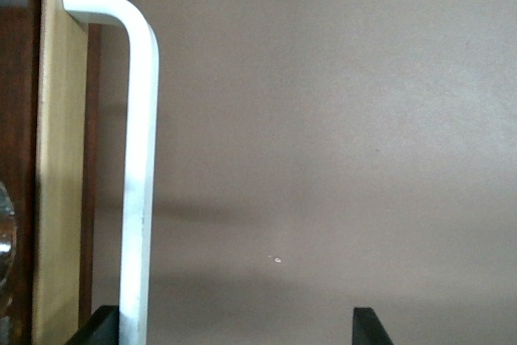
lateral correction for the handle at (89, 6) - left
